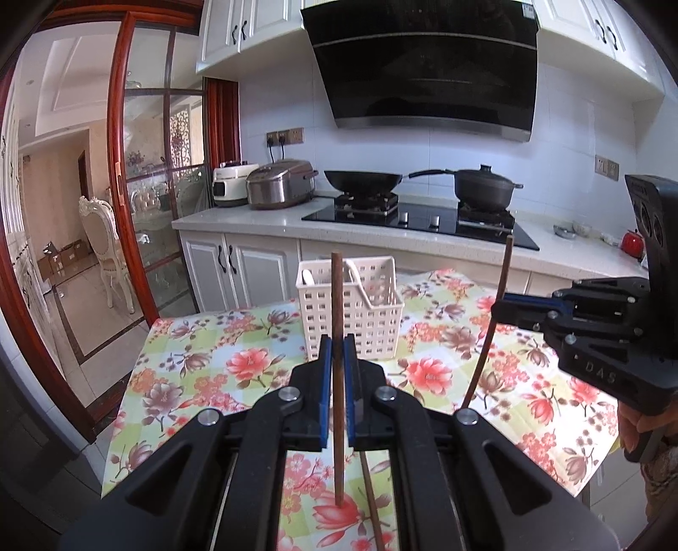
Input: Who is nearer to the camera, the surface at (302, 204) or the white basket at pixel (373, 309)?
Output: the white basket at pixel (373, 309)
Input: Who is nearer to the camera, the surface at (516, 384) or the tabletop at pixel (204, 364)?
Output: the surface at (516, 384)
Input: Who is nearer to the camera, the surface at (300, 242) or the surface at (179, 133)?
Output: the surface at (300, 242)
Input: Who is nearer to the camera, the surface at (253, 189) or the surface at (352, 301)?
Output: the surface at (352, 301)
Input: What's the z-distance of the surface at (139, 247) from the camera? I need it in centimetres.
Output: 109.8 centimeters
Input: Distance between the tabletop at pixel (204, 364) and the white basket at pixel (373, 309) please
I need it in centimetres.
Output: 30.4 centimeters
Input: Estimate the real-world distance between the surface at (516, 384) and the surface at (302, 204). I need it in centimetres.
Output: 109.2 centimeters
